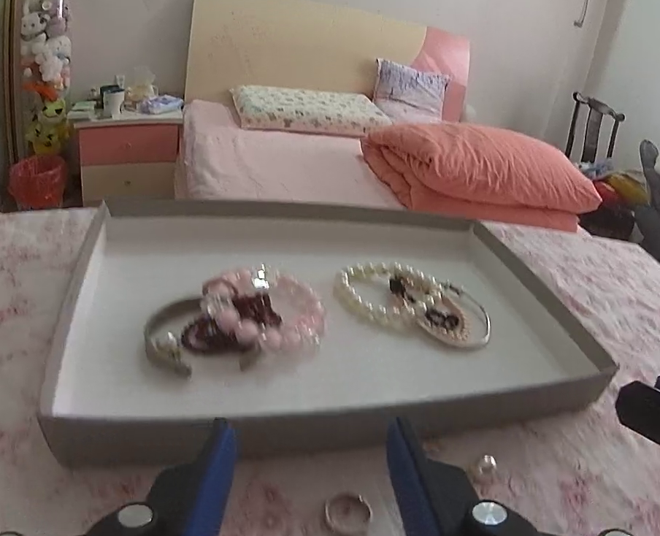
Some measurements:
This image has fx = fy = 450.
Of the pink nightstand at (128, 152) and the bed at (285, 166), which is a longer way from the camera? pink nightstand
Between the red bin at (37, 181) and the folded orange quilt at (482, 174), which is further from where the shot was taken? red bin
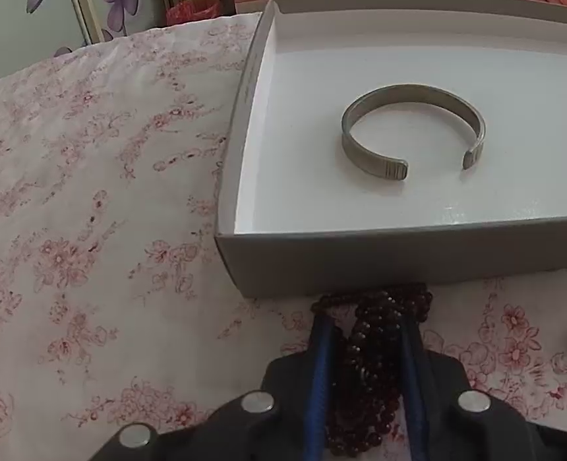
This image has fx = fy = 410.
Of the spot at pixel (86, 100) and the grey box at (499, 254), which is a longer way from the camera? spot at pixel (86, 100)
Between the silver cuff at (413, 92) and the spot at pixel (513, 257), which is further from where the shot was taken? silver cuff at (413, 92)
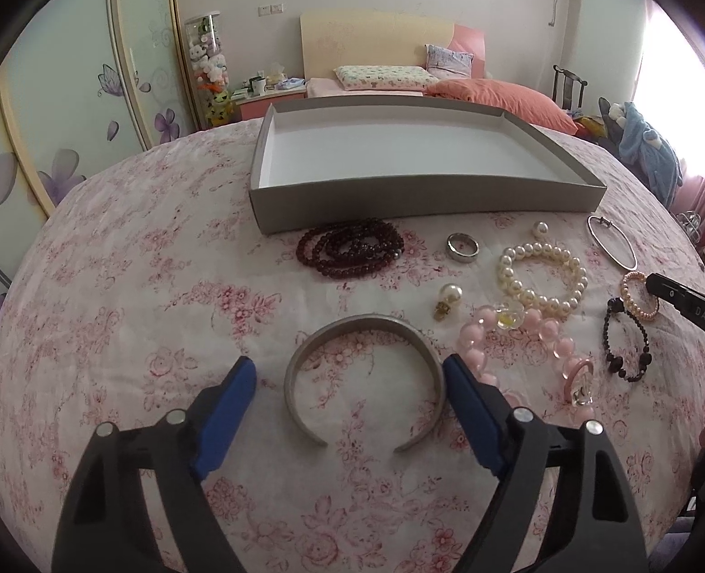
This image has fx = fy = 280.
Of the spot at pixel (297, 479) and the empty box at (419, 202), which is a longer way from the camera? empty box at (419, 202)
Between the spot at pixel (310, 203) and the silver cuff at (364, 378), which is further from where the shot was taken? spot at pixel (310, 203)
